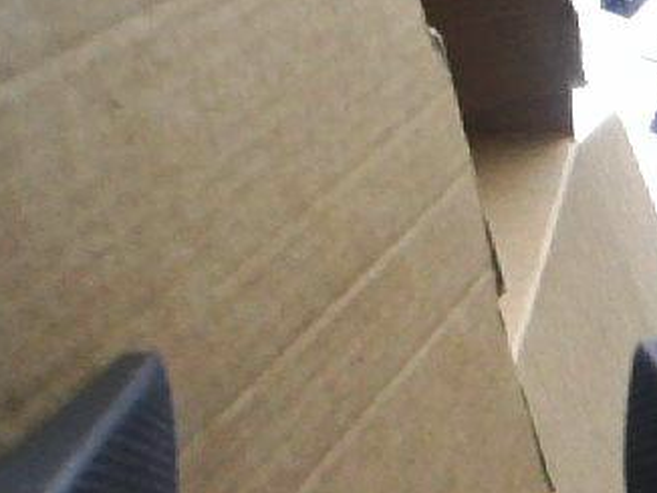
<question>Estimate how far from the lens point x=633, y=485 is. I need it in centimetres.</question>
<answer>11.7</answer>
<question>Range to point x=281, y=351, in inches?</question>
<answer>5.6</answer>
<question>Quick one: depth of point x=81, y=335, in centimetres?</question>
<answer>11.7</answer>
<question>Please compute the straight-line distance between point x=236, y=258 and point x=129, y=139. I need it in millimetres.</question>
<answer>23</answer>
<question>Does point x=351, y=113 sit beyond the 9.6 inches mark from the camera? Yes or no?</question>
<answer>No</answer>
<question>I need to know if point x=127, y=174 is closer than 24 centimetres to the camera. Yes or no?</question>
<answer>Yes</answer>
